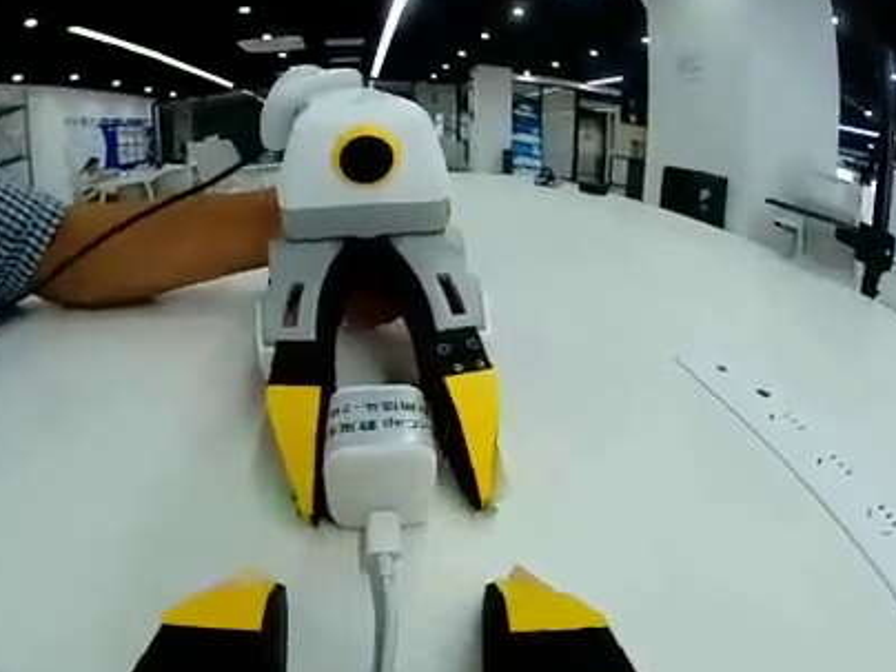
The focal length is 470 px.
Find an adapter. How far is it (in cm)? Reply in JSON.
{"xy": [380, 455], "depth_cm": 14.1}
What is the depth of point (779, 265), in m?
0.590
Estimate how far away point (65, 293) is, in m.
0.343
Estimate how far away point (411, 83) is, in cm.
597.3
